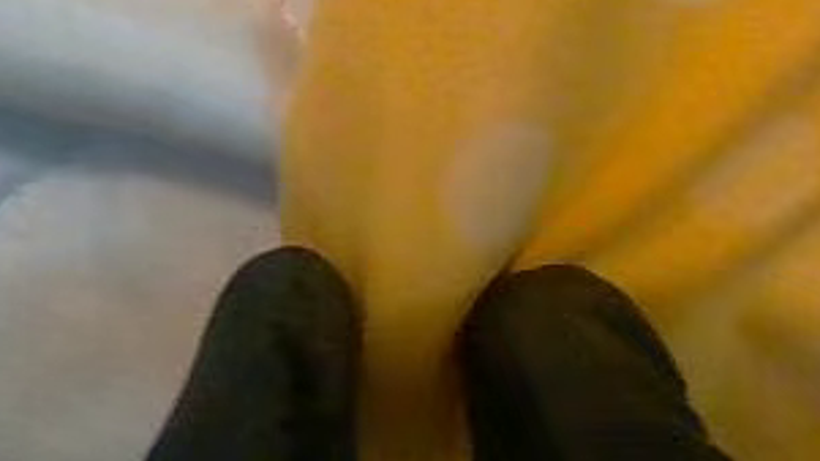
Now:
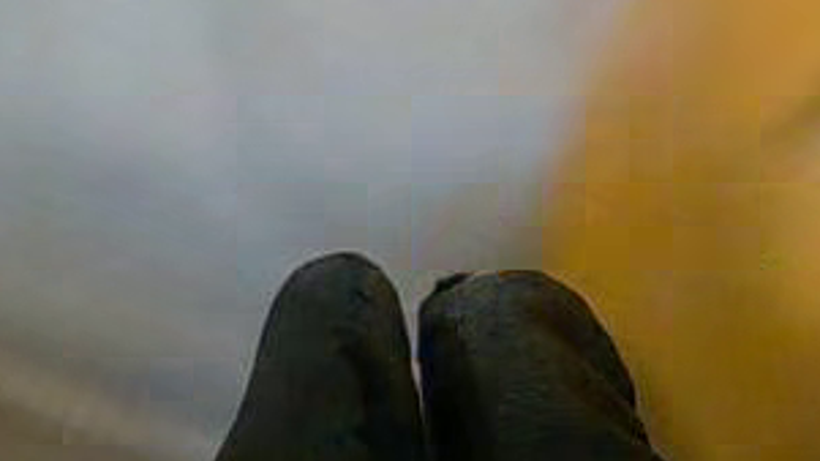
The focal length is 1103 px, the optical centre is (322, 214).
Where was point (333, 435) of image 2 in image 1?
on the gripper
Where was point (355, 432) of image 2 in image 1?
on the gripper
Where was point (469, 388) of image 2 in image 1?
on the gripper
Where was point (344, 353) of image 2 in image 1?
on the gripper
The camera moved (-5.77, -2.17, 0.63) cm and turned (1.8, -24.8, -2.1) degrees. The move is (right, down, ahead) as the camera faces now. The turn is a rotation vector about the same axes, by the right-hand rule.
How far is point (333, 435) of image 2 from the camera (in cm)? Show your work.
In image 1: it moves with the camera, so can't triangulate
Depth by eye ~ 6.9 cm
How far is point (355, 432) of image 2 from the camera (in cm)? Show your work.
In image 1: it moves with the camera, so can't triangulate
Depth by eye ~ 6.9 cm
